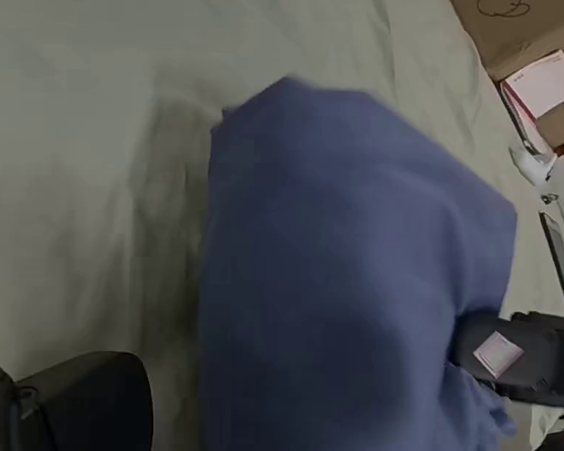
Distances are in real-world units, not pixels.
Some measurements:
1. Distance, pixel column 18, row 116 to pixel column 518, row 200? No need to be exact.
~535 mm
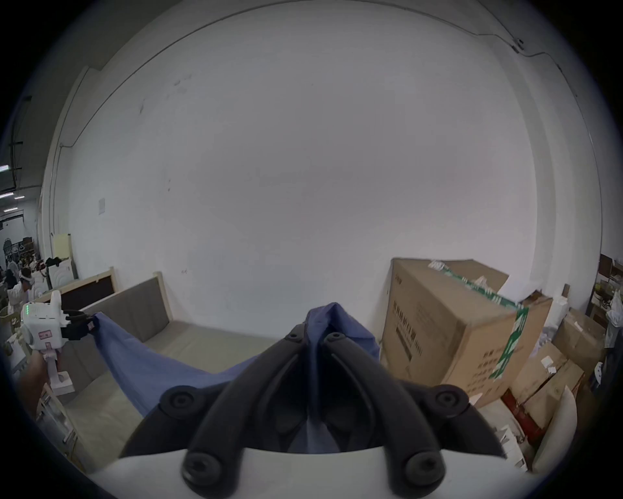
2. Distance, pixel column 381, row 239 to pixel column 404, row 272? No need to be exact.
~214 mm
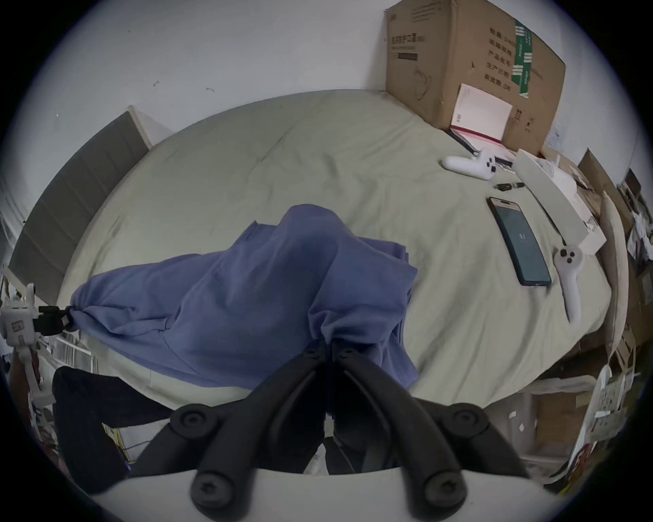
3. Distance, pixel column 320, row 201 to pixel column 158, row 227? No need to be exact.
~300 mm
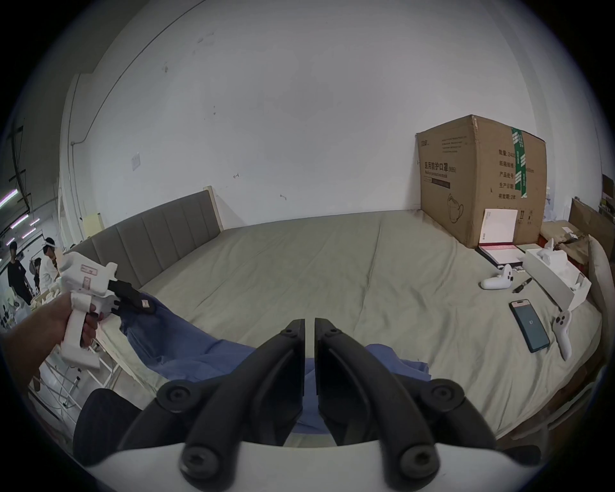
4. Distance, pixel column 406, row 193 to pixel column 200, row 268? No need to be exact.
~1265 mm
